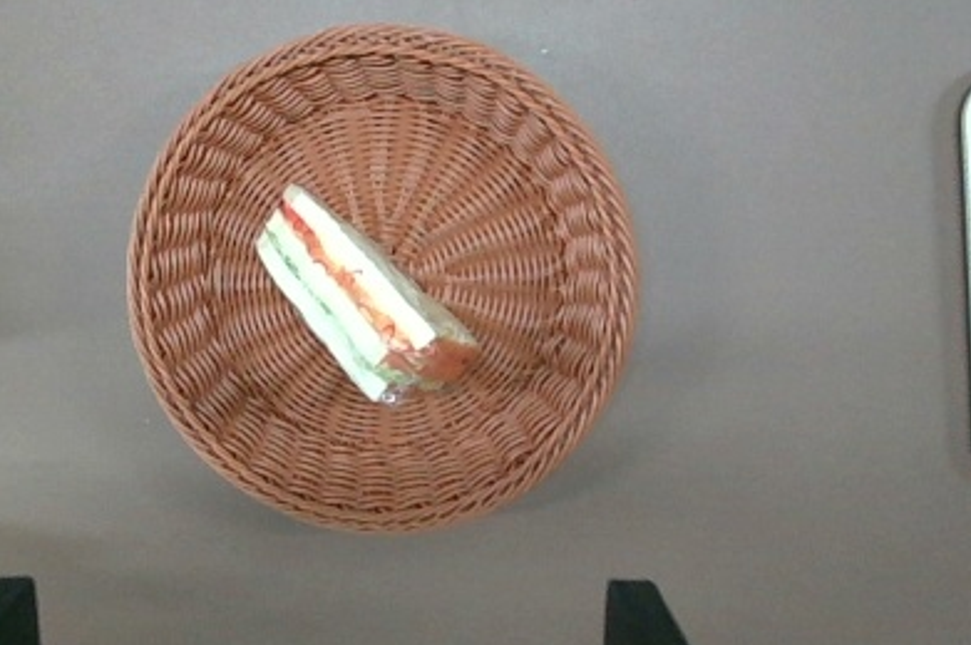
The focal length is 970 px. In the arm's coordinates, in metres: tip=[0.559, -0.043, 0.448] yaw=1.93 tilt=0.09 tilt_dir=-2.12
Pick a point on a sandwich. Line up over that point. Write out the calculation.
Sandwich: at (358, 301)
Where the gripper would land: (409, 327)
Error right in the picture ≈ -0.027 m
Error up in the picture ≈ 0.010 m
Picture right, in the arm's axes = (cos(yaw), sin(yaw)) = (cos(1.93), sin(1.93)) = (-0.352, 0.936)
Picture up, in the arm's axes = (-sin(yaw), cos(yaw)) = (-0.936, -0.352)
Move = error right * picture right + error up * picture up = -0.027 * (-0.352, 0.936) + 0.010 * (-0.936, -0.352) = (0.000, -0.029) m
Target = tip + move = (0.559, -0.043) + (0.000, -0.029) = (0.559, -0.072) m
Distance to move = sqrt(0.000^2 + (-0.029)^2) = 0.029 m
Lined up already (within 0.02 m)? 0.029 >= 0.02, so no
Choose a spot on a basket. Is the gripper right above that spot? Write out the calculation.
Basket: at (197, 348)
Where the gripper would land: (409, 327)
Error right in the picture ≈ -0.134 m
Error up in the picture ≈ -0.027 m
Picture right, in the arm's axes = (cos(yaw), sin(yaw)) = (cos(1.93), sin(1.93)) = (-0.352, 0.936)
Picture up, in the arm's axes = (-sin(yaw), cos(yaw)) = (-0.936, -0.352)
Move = error right * picture right + error up * picture up = -0.134 * (-0.352, 0.936) + (-0.027) * (-0.936, -0.352) = (0.072, -0.116) m
Target = tip + move = (0.559, -0.043) + (0.072, -0.116) = (0.631, -0.159) m
Distance to move = sqrt(0.072^2 + (-0.116)^2) = 0.137 m
Lined up (within 0.02 m)? 0.137 >= 0.02, so no
